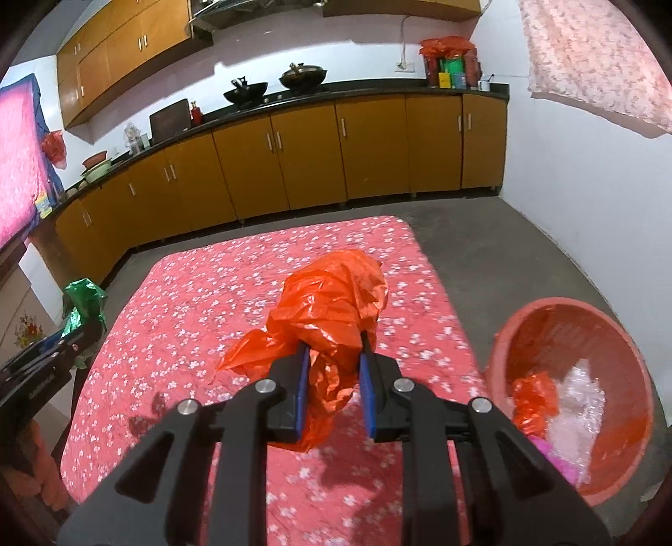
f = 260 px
Compare the orange plastic bag at (331,311) with point (184,80): which one is closer to the camera?
(A) point (184,80)
(B) the orange plastic bag at (331,311)
B
With point (355,328) as zero, what's the depth of point (408,80)?
(A) 2556 mm
(B) 1423 mm
B
When you look at this photo, can you tell me which of the two, point (407,178) or point (426,327), is positioned farther away from the camera that took it?
(A) point (426,327)
(B) point (407,178)
B
From the camera, how far is point (320,232)?
(A) 720 mm
(B) 463 mm
(C) 1744 mm
(D) 1120 mm
B
need distance point (320,232) to the orange plastic bag at (331,311)
(A) 1225 mm
(B) 676 mm
(C) 373 mm
C
Estimate the camera's range to point (403,116).
(A) 1979 mm
(B) 817 mm
(C) 1272 mm
(D) 3080 mm
C
